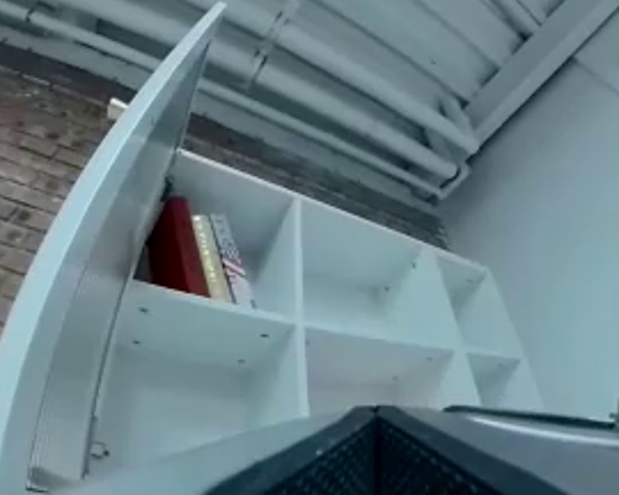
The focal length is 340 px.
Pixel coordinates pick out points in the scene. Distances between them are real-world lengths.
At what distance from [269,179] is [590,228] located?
1.224 meters

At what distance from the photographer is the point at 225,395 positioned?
26.48 inches

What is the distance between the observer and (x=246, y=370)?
69.9cm

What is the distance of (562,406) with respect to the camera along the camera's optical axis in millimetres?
968

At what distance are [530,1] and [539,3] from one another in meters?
0.055

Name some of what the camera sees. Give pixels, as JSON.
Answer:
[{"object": "open door", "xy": [79, 305]}]

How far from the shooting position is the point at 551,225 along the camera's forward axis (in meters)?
1.194

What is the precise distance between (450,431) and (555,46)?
69.92 inches

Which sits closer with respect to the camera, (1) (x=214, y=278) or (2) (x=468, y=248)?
(1) (x=214, y=278)

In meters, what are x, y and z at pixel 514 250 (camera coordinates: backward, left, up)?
(-1.329, -0.878, -0.016)

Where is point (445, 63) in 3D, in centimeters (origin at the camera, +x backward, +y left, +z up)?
(-147.0, -63.9, 90.2)

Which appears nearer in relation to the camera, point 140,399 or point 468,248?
point 140,399

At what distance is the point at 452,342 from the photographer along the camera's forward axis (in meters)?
0.759

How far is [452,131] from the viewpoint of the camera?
4.282 feet

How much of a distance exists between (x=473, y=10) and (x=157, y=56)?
4.402 ft

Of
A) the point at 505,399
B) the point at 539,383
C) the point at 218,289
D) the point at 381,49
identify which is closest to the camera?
the point at 218,289

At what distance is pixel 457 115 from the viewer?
1518 millimetres

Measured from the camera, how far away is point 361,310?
39.27 inches
